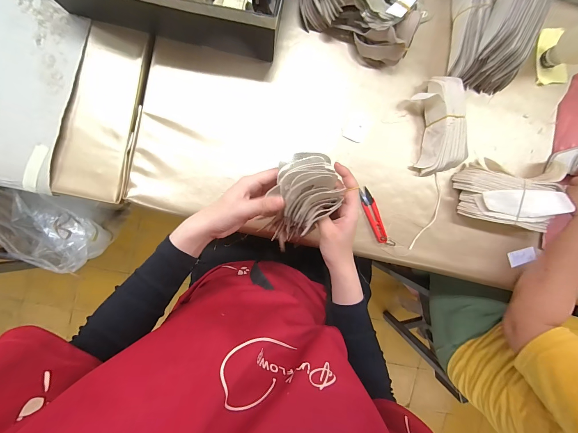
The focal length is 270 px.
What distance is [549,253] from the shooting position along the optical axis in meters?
0.465

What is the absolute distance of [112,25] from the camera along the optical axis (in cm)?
42.5

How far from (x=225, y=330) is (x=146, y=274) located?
0.146 meters

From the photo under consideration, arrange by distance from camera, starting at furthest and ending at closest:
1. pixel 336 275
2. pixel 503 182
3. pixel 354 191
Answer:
pixel 503 182, pixel 336 275, pixel 354 191

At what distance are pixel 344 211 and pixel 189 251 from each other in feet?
0.699

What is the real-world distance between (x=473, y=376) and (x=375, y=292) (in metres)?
0.683

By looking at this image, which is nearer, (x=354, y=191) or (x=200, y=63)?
(x=354, y=191)

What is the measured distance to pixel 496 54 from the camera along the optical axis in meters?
0.396

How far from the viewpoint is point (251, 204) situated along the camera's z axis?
1.047 ft

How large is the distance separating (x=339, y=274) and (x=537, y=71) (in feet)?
1.698

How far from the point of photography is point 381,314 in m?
1.258

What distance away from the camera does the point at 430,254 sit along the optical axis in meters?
0.495

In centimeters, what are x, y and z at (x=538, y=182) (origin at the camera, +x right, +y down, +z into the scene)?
(41.7, -5.7, 44.9)

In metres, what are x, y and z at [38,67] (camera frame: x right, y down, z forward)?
(-0.384, -0.228, 0.413)

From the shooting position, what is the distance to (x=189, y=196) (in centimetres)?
46.1

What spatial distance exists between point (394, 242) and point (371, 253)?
0.046 m

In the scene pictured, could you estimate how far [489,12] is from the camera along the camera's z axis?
1.349 ft

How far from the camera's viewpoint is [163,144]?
0.453m

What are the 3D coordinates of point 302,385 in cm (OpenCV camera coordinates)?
(1.3, 15.4, 24.6)

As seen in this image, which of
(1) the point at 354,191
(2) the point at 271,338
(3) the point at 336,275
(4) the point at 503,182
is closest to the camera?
(2) the point at 271,338

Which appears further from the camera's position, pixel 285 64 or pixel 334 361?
pixel 285 64

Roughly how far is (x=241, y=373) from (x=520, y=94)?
0.629 m

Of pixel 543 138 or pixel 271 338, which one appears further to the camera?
pixel 543 138
